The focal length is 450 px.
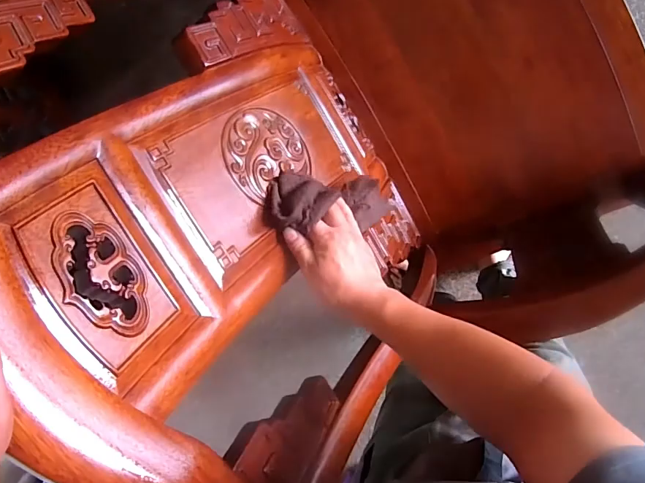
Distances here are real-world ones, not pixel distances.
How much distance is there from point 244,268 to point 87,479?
10.69 inches

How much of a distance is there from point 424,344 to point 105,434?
0.289 meters

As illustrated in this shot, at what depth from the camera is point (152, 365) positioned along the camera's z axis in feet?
1.140

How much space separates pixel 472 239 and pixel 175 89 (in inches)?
21.57

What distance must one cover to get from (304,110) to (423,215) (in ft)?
1.016

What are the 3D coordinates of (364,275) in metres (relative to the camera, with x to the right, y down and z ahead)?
(0.045, 0.037, 0.484)

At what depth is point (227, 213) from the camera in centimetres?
47.4

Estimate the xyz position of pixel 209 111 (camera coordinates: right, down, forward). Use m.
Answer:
(-0.125, -0.150, 0.486)

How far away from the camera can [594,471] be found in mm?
207

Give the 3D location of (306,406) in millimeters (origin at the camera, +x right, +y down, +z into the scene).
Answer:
(-17, 176, 461)

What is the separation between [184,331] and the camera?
15.20 inches

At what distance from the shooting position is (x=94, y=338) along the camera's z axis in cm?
31.0

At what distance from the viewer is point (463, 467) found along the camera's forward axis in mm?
391

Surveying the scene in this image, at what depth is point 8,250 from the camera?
0.888 ft

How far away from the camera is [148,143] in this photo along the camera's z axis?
418 millimetres

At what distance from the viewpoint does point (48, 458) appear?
0.240 meters
